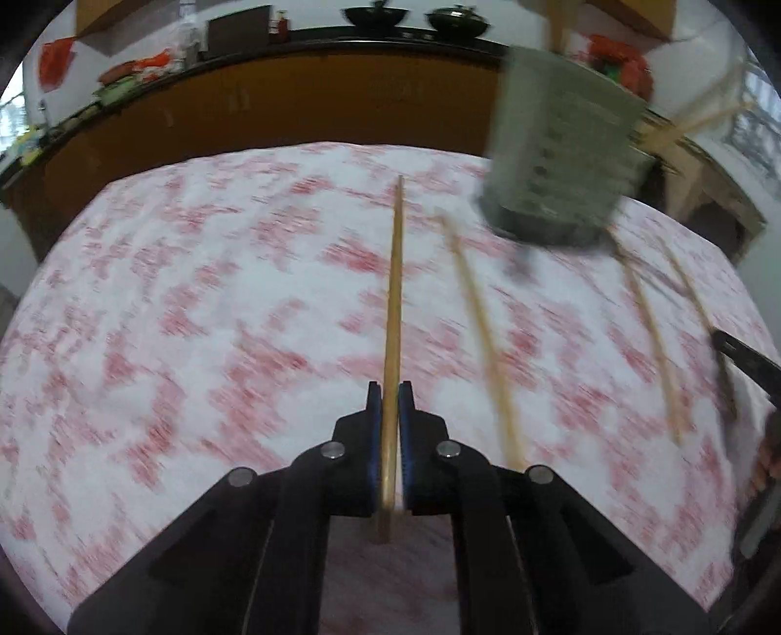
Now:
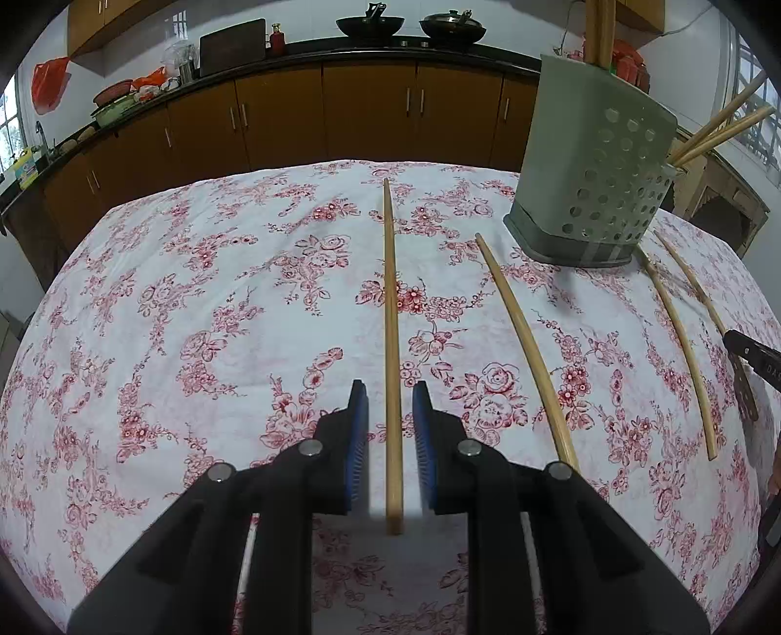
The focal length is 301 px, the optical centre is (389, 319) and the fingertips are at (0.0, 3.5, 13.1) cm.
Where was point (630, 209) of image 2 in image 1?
[594, 190]
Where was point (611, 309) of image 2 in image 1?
[572, 286]
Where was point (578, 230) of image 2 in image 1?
[540, 208]
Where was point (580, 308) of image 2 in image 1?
[538, 281]
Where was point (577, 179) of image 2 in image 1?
[535, 158]
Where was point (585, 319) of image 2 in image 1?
[543, 291]
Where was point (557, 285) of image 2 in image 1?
[514, 258]
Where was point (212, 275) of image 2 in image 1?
[198, 238]
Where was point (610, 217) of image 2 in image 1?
[573, 197]
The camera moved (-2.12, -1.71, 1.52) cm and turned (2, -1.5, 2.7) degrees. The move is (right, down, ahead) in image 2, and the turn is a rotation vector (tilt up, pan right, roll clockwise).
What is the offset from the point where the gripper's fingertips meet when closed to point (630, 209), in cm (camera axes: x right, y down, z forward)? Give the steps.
In image 1: (594, 190)
Lens distortion: too large to triangulate
Depth ≈ 15.4 cm
Right of the camera ≈ 17.5 cm
Down from the camera ≈ -7.9 cm
Offset = (right, down, depth) − fingertips = (17.5, -7.9, 15.4) − (0.0, 3.5, 13.1) = (17.5, -11.4, 2.3) cm
Between the fingers? no
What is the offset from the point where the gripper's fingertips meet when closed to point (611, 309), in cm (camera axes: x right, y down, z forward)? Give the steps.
In image 1: (572, 286)
Lens distortion: too large to triangulate
Depth ≈ 16.7 cm
Right of the camera ≈ 15.4 cm
Down from the camera ≈ -0.6 cm
Offset = (right, down, depth) − fingertips = (15.4, -0.6, 16.7) − (0.0, 3.5, 13.1) = (15.4, -4.1, 3.6) cm
Between the fingers? no
